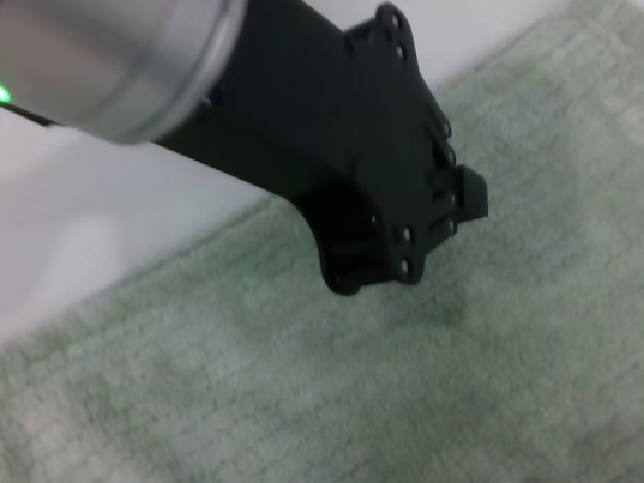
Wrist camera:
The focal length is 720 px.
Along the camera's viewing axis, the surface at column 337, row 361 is 27.4 cm out.
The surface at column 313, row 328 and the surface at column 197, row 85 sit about 15.2 cm from each other.
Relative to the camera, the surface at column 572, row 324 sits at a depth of 27.9 cm.
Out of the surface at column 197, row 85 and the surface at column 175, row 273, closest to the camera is the surface at column 197, row 85.
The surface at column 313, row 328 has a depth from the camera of 28.0 cm.
